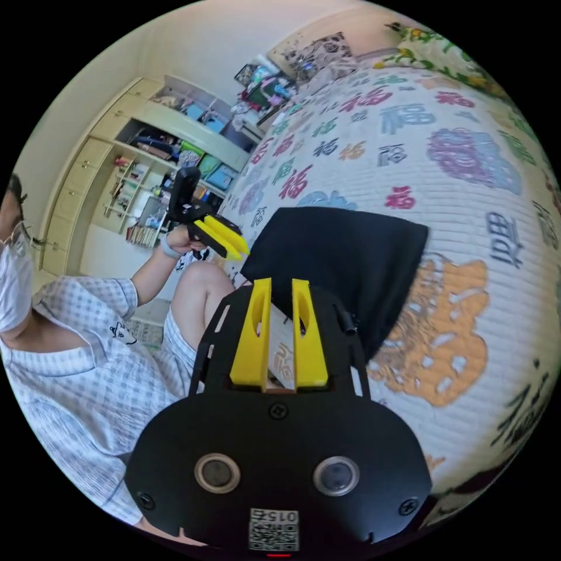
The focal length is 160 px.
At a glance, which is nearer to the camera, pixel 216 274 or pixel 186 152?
pixel 216 274

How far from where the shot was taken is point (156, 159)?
133.1 cm

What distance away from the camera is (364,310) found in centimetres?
16.5

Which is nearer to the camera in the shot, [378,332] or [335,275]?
[378,332]

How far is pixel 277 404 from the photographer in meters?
0.047

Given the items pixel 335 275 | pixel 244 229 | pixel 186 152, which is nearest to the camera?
pixel 335 275

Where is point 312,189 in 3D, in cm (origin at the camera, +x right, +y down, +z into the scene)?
(6.5, -19.9, 30.5)

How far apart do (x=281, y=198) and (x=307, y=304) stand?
37.1cm

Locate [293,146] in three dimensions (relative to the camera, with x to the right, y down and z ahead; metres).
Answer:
(0.043, -0.484, 0.456)

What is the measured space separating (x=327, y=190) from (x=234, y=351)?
0.309m

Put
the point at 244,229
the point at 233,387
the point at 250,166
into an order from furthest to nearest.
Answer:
the point at 250,166, the point at 244,229, the point at 233,387

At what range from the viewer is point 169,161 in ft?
4.961

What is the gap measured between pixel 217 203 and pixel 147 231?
40.13 inches

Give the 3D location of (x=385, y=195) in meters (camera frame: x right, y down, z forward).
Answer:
(0.151, -0.128, 0.187)

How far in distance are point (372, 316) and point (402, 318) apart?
0.113ft

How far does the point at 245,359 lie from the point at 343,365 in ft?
0.140

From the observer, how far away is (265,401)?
0.047 m

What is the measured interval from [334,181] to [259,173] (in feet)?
1.519

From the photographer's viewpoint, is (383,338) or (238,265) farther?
(238,265)

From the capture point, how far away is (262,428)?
3.9 centimetres

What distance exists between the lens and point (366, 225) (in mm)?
188

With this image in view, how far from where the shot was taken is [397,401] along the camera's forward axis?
0.382 ft

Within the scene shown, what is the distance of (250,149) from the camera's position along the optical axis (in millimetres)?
2146
